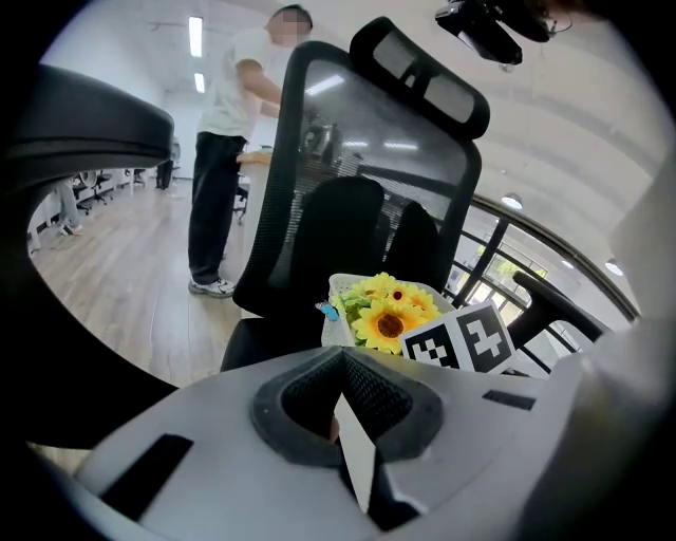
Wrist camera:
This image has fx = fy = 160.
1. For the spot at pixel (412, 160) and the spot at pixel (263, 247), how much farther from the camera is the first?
About 1.8 inches.
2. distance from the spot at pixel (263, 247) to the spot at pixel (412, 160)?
About 13.1 inches.
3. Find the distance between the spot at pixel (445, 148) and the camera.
About 11.5 inches.
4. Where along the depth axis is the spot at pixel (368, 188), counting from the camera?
About 10.5 inches.
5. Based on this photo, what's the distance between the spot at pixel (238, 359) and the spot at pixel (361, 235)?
About 12.1 inches.
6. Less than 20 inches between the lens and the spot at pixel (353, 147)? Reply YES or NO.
YES.
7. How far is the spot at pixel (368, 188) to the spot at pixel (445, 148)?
About 10.0 inches.
